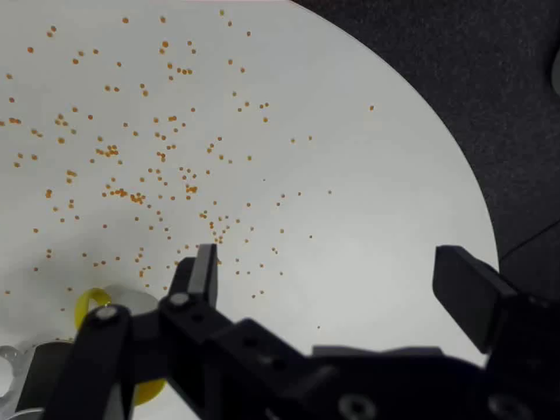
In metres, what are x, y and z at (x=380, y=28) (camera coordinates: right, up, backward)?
(0.290, 0.527, -1.191)

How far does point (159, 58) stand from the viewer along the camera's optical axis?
0.374m

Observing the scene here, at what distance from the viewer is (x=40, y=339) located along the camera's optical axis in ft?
1.475

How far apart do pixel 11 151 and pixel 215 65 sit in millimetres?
215

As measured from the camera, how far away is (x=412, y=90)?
1.525 ft

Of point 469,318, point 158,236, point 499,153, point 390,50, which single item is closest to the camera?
point 469,318

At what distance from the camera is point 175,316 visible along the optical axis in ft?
0.347

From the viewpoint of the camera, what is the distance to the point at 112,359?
87mm

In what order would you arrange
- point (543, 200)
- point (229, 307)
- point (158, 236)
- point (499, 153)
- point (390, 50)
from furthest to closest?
1. point (543, 200)
2. point (499, 153)
3. point (390, 50)
4. point (229, 307)
5. point (158, 236)

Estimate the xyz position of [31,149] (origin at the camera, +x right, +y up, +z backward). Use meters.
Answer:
(-0.242, 0.059, -0.369)

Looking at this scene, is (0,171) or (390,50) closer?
(0,171)

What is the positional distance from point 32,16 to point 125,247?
24.0 centimetres

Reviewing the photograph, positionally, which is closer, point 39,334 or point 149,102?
point 149,102

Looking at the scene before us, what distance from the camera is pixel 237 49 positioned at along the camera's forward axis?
39.3cm

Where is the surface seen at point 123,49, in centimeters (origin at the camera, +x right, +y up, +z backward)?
(-14.6, 15.0, -36.1)

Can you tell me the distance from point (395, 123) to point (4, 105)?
0.409 m

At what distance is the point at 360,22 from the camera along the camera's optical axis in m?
1.167

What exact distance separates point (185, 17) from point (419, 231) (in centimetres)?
39.1

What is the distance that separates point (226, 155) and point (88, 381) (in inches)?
14.34

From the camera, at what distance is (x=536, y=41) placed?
1349 millimetres

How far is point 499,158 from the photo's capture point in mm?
1484

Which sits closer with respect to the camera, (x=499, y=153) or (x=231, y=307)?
(x=231, y=307)

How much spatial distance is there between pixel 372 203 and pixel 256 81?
213mm
